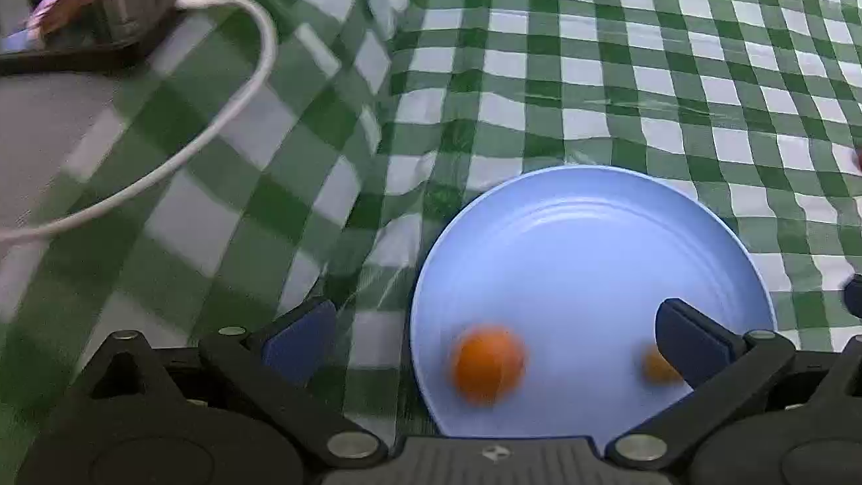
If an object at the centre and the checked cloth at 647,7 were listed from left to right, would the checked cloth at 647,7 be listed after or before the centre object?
after
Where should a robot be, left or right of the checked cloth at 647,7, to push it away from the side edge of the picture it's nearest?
right
